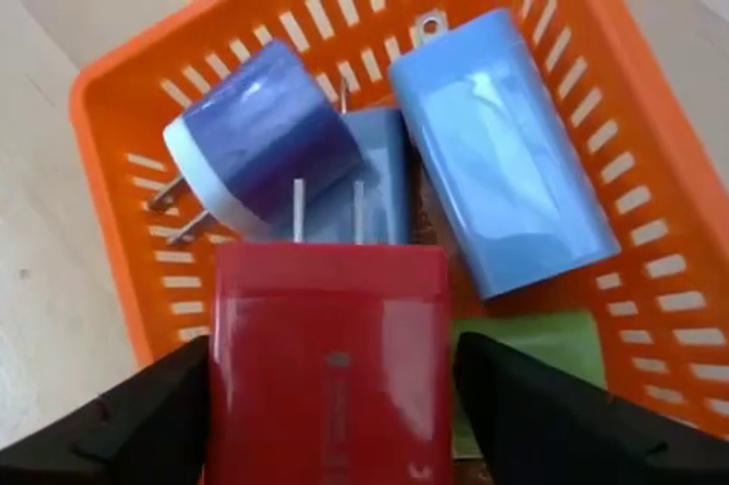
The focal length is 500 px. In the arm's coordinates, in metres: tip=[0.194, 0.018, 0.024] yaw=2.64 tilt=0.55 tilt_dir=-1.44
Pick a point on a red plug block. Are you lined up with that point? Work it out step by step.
Red plug block: at (328, 479)
Spot straight below the gripper: (346, 356)
Gap right in the picture ~ 0.003 m
Gap up in the picture ~ -0.019 m
Picture right, in the arm's axes = (cos(yaw), sin(yaw)) = (cos(2.64), sin(2.64)) = (-0.877, 0.481)
Picture up, in the arm's axes = (-sin(yaw), cos(yaw)) = (-0.481, -0.877)
Move = gap right * picture right + gap up * picture up = 0.003 * (-0.877, 0.481) + (-0.019) * (-0.481, -0.877) = (0.007, 0.018) m
New position = tip + move = (0.194, 0.018) + (0.007, 0.018) = (0.201, 0.036) m
Distance to move = sqrt(0.007**2 + 0.018**2) = 0.019 m
Lined up (within 0.02 m)? 0.019 < 0.02, so yes
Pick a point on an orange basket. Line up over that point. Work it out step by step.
Orange basket: at (686, 303)
Spot straight below the gripper: (346, 356)
Gap right in the picture ~ 0.064 m
Gap up in the picture ~ 0.011 m
Picture right, in the arm's axes = (cos(yaw), sin(yaw)) = (cos(2.64), sin(2.64)) = (-0.877, 0.481)
Picture up, in the arm's axes = (-sin(yaw), cos(yaw)) = (-0.481, -0.877)
Move = gap right * picture right + gap up * picture up = 0.064 * (-0.877, 0.481) + 0.011 * (-0.481, -0.877) = (-0.061, 0.021) m
New position = tip + move = (0.194, 0.018) + (-0.061, 0.021) = (0.133, 0.039) m
Distance to move = sqrt((-0.061)**2 + 0.021**2) = 0.065 m
Lined up before the move (within 0.02 m)? 0.065 >= 0.02, so no
